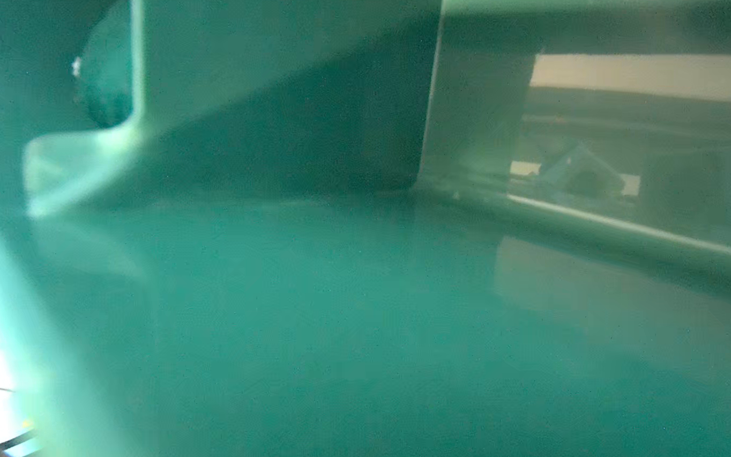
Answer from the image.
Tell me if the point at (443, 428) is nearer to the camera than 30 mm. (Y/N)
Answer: N.
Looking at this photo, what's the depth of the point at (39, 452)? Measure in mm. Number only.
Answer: 55
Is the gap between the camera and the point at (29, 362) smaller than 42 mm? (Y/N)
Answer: N.
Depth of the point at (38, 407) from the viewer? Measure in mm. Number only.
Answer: 61
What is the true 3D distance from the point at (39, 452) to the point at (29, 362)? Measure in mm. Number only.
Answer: 18
